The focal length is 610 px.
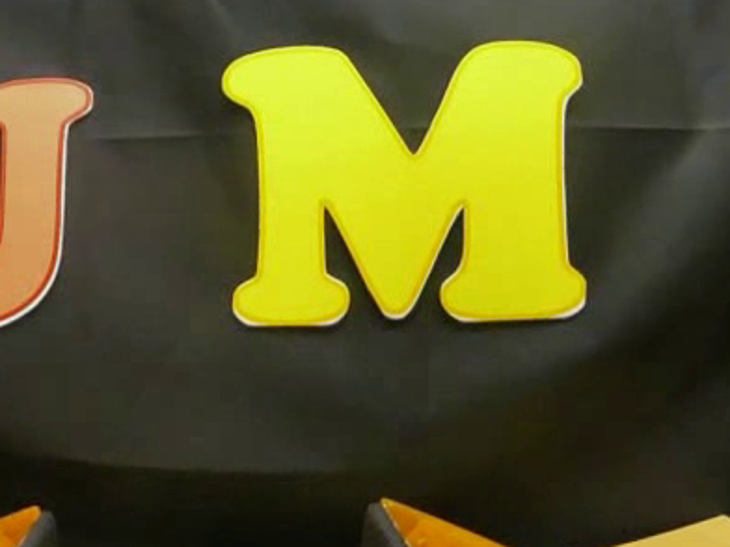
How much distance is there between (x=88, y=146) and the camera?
0.458 m

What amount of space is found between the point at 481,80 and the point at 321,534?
0.493 metres

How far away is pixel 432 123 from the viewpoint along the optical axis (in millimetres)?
490

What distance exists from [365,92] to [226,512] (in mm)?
446

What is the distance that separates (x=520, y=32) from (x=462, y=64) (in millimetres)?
69

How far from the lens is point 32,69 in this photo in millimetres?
441

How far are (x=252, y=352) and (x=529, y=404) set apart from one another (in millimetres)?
265

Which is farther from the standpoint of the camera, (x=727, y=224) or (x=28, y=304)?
(x=727, y=224)

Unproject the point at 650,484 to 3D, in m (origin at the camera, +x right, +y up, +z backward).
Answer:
(0.340, -0.269, -0.590)

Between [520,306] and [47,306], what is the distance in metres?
0.415

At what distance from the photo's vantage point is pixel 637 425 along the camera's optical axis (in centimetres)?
56.6

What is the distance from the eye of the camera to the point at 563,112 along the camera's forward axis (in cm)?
50.1

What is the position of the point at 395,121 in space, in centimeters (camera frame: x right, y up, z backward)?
(2.9, 14.3, -48.6)

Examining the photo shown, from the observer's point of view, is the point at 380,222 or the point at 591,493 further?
the point at 591,493

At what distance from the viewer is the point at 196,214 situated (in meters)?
0.477

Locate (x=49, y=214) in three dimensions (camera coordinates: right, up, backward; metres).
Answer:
(-0.270, 0.056, -0.458)

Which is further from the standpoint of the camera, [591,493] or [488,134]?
[591,493]

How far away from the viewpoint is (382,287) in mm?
505

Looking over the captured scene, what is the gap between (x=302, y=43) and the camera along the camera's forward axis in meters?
0.468

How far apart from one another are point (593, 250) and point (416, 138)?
200mm

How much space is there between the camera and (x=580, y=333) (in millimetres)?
535
